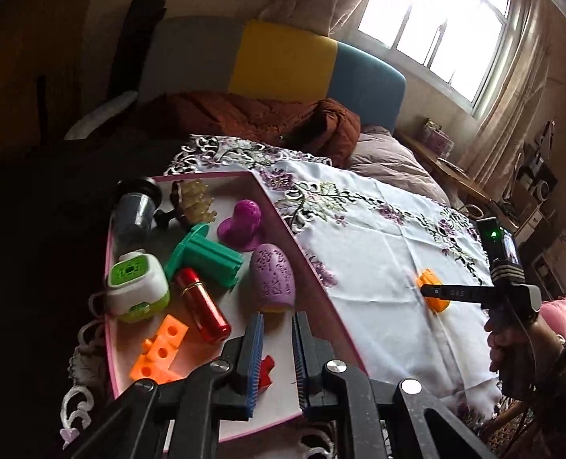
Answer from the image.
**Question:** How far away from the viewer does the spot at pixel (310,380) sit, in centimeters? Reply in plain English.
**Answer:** The spot at pixel (310,380) sits 7.0 centimeters from the camera.

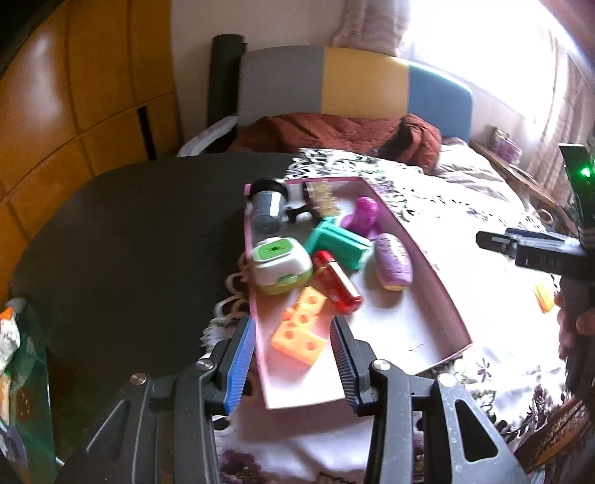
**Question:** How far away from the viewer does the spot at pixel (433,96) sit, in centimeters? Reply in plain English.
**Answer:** The spot at pixel (433,96) sits 67.9 centimeters from the camera.

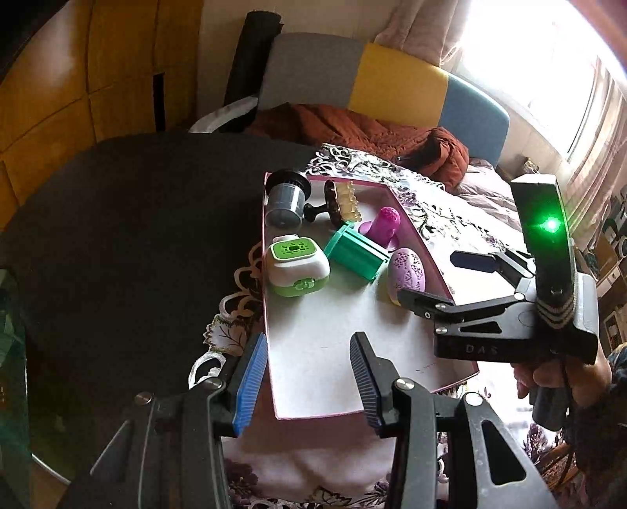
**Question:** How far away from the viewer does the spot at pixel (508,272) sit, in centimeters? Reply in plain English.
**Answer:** The spot at pixel (508,272) sits 16.1 centimeters from the camera.

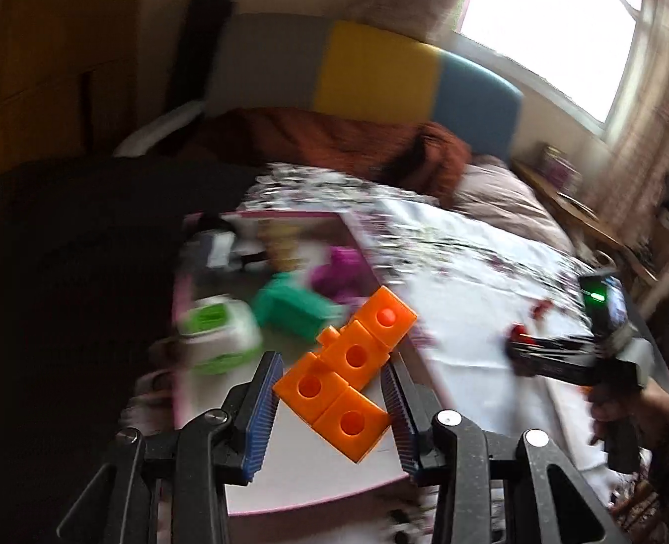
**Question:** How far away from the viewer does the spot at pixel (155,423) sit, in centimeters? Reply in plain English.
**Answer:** The spot at pixel (155,423) sits 17.5 centimeters from the camera.

